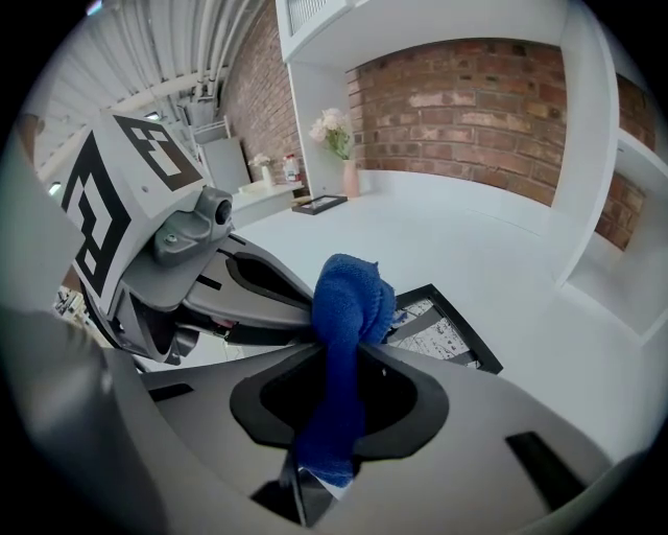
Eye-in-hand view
Question: What's the depth to point (391, 203)? Use cm.
Answer: Looks like 44.6 centimeters.

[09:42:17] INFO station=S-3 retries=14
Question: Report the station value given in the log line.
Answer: S-3

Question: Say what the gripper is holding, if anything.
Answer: The gripper is holding a blue cloth.

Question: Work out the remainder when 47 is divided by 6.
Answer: The remainder is 5.

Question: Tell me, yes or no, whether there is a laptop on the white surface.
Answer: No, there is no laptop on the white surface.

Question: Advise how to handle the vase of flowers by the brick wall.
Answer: Grip the vase gently around its body and keep it upright so the flowers don't spill out.

